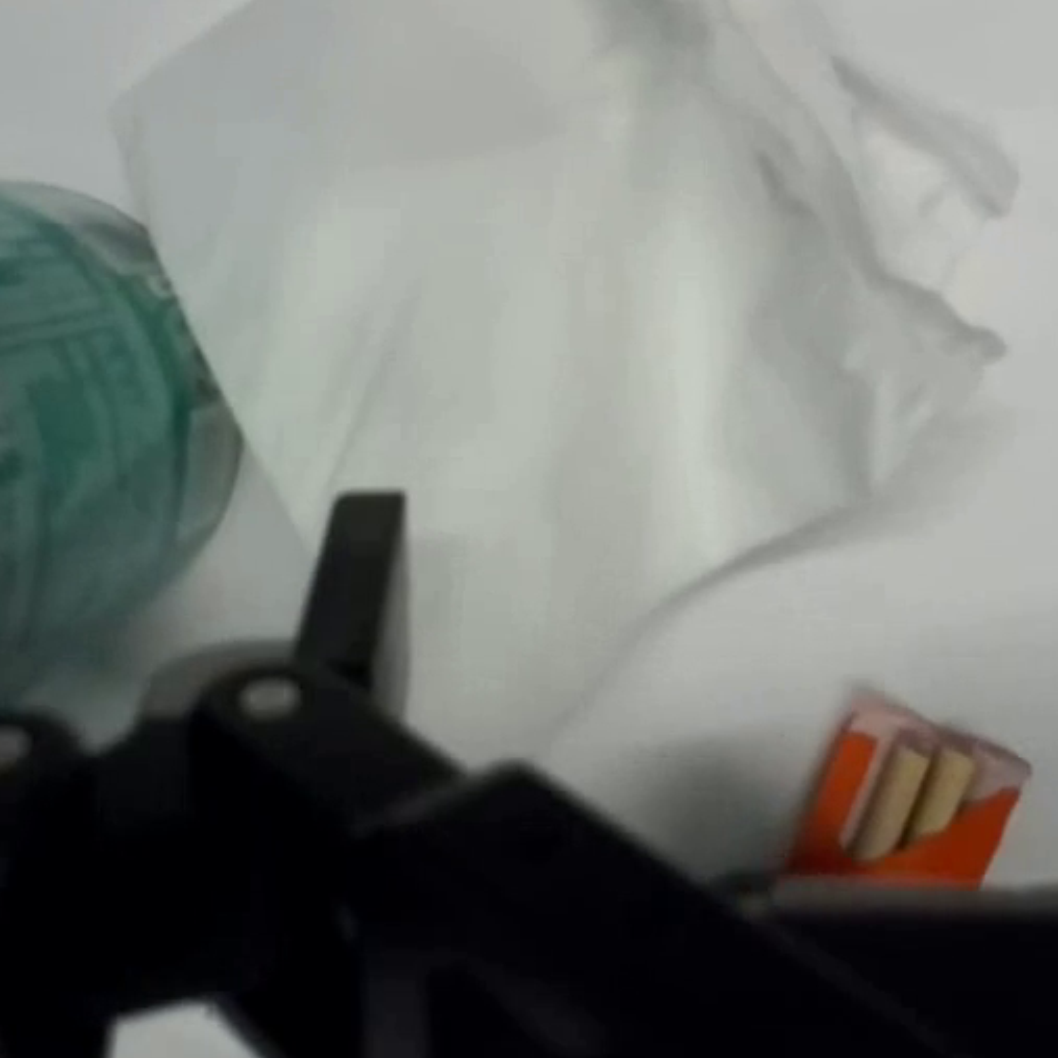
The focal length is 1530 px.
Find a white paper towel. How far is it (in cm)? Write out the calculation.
Pixel: (560, 220)
Opposite edges: (261, 460), (825, 26)
Apparent size = sqrt((825 - 261)**2 + (460 - 26)**2) = 712 px
True size ~ 8.9 cm
Distance = focal length * true size / apparent size = 1530 * 8.9 / 712 = 19.1 cm
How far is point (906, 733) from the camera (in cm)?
22.0
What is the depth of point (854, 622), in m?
0.223
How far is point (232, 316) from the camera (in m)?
0.188
